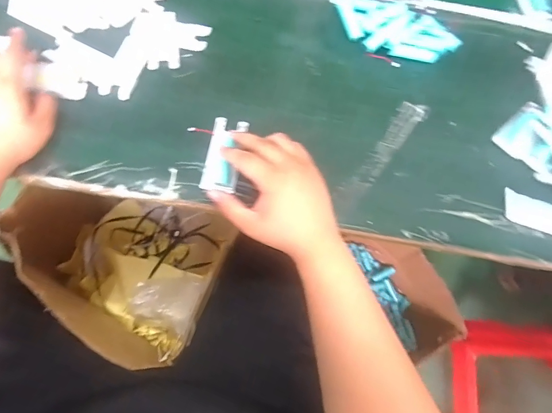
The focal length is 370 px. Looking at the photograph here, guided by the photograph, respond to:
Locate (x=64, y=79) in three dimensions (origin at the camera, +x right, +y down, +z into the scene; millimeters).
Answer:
(-279, -168, 448)

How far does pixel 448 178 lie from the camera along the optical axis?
514 millimetres

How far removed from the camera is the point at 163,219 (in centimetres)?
80.2

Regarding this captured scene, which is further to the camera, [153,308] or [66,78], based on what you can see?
[153,308]

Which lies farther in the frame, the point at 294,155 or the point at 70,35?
the point at 70,35

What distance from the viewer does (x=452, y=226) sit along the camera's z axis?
484mm

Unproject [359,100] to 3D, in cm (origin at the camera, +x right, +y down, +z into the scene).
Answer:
(11.8, -15.3, 53.6)

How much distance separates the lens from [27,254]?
744mm

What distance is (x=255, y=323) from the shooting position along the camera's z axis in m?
0.58

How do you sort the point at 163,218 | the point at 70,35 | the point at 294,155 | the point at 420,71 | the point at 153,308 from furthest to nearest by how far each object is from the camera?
the point at 163,218 > the point at 153,308 > the point at 420,71 > the point at 70,35 > the point at 294,155

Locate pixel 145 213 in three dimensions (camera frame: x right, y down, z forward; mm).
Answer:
(-294, 14, 805)

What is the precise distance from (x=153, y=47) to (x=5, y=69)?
0.617 feet

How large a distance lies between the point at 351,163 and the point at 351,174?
1.5 cm

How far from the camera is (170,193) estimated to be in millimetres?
435

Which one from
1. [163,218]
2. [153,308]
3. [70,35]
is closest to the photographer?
[70,35]

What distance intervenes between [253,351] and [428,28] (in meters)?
0.54

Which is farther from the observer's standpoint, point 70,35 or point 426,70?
point 426,70

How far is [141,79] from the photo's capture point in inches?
18.63

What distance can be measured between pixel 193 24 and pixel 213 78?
93 mm

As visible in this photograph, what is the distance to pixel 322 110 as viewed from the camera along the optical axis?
51.9cm

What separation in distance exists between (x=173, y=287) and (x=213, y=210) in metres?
0.36

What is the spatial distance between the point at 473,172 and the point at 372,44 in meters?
0.23

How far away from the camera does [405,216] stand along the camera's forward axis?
47.9cm
